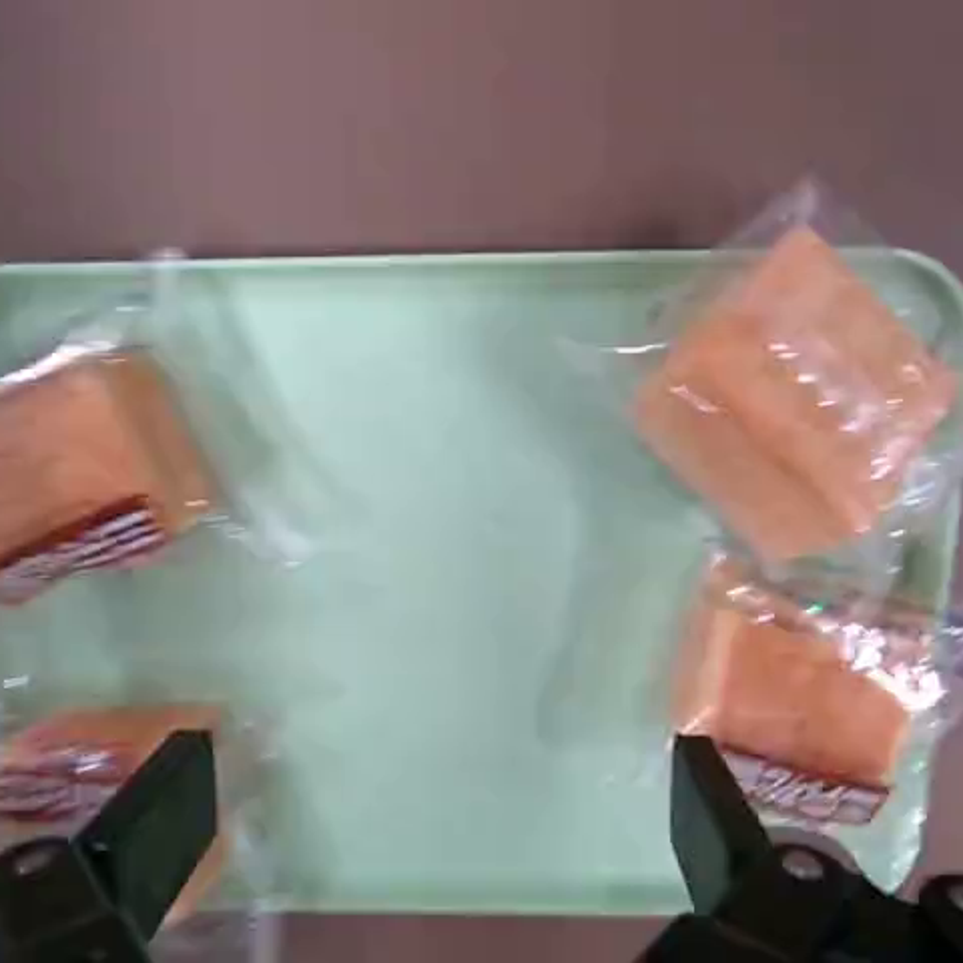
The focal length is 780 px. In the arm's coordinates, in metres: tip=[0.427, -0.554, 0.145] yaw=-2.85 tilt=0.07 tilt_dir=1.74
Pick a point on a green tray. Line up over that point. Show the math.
Green tray: pixel (506, 526)
Going straight down, the gripper lands at: (476, 552)
Error right in the picture ≈ 0.011 m
Error up in the picture ≈ 0.010 m
Picture right, in the arm's axes = (cos(yaw), sin(yaw)) = (cos(-2.85), sin(-2.85)) = (-0.958, -0.287)
Picture up, in the arm's axes = (-sin(yaw), cos(yaw)) = (0.287, -0.958)
Move = error right × picture right + error up × picture up = 0.011 × (-0.958, -0.287) + 0.010 × (0.287, -0.958) = (-0.008, -0.013) m
Target = tip + move = (0.427, -0.554) + (-0.008, -0.013) = (0.419, -0.567) m
Length of the move = √((-0.008)² + (-0.013)²) = 0.015 m
Lined up before moving (within 0.02 m)? 0.015 < 0.02, so yes
